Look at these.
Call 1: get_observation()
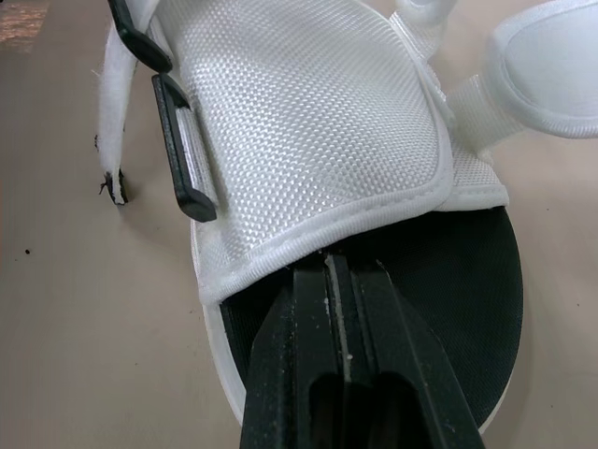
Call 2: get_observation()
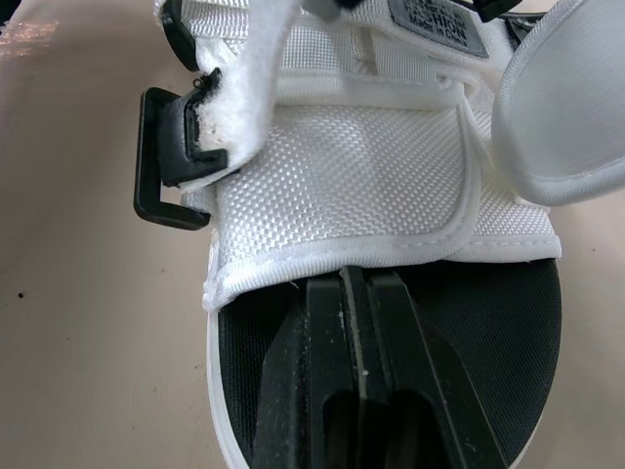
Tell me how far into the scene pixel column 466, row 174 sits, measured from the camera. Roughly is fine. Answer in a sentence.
In this image, the depth of pixel column 466, row 174 is roughly 0.10 m.

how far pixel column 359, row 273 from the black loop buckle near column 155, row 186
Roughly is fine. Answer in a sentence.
The vector from pixel column 359, row 273 to the black loop buckle near column 155, row 186 has a length of 0.05 m.

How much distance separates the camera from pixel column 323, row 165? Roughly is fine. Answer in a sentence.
From the viewpoint of this photo, pixel column 323, row 165 is 0.09 m away.

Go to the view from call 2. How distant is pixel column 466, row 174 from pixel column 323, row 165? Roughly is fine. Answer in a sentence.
As the crow flies, pixel column 323, row 165 to pixel column 466, row 174 is 0.04 m.

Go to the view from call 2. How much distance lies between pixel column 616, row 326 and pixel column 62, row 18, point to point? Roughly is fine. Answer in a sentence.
The vector from pixel column 616, row 326 to pixel column 62, row 18 has a length of 0.28 m.

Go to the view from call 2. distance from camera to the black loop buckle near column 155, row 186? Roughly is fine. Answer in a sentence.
The estimated depth of the black loop buckle near column 155, row 186 from the camera is 0.08 m.

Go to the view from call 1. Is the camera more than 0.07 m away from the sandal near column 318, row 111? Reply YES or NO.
YES

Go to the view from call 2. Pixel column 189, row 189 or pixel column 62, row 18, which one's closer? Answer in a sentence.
Comparing how far pixel column 62, row 18 and pixel column 189, row 189 are from the camera, the nearer is pixel column 189, row 189.

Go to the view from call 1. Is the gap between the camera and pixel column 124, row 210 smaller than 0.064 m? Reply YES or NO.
NO

